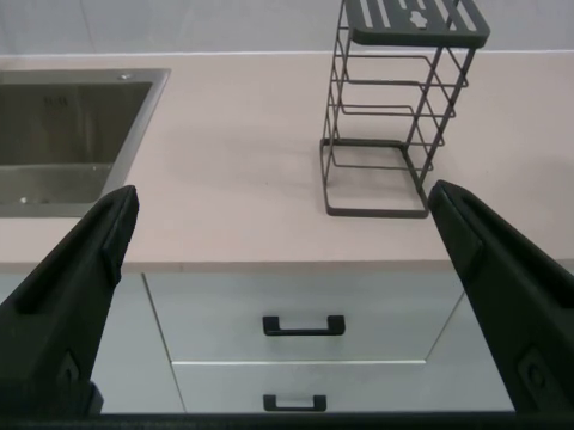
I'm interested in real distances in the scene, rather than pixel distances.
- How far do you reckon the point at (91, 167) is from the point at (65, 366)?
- approximately 80.3 centimeters
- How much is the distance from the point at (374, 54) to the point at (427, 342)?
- approximately 57.1 centimeters
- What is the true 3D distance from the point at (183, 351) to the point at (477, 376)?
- approximately 45.4 centimeters
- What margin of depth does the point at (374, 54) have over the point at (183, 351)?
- approximately 29.6 centimeters
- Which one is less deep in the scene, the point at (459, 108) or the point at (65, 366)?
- the point at (65, 366)
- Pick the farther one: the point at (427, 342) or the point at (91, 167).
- the point at (91, 167)
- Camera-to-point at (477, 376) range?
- approximately 62.8 centimeters
